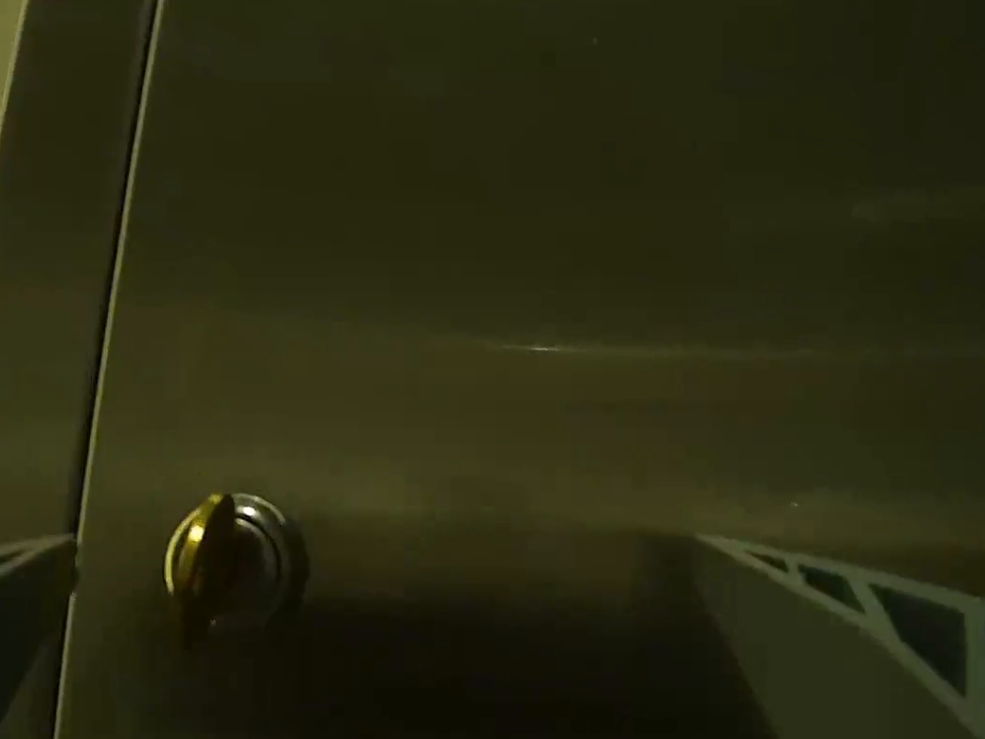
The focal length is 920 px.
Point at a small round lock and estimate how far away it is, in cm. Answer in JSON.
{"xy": [270, 557], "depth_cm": 14.0}
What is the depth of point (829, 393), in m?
0.140
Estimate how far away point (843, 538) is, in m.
0.135
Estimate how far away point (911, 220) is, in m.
0.145
